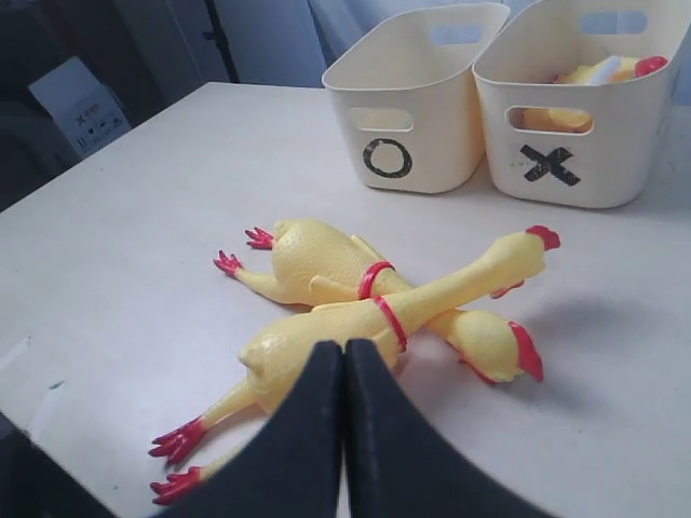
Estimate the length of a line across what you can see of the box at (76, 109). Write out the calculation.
Real span ≈ 20.6 cm
Endpoints: (56, 125), (107, 87)
Span in pixels = √((107 − 56)² + (125 − 87)²) = 64 px
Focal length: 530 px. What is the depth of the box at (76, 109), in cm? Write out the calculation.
Depth = focal length × real span / span in pixels = 530 × 20.6 / 64 = 170.6 cm
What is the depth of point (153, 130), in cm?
103.3
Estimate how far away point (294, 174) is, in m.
0.759
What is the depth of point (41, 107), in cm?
157.3
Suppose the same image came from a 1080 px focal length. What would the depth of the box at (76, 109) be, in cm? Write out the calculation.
Depth = focal length × real span / span in pixels = 1080 × 20.6 / 64 = 347.6 cm
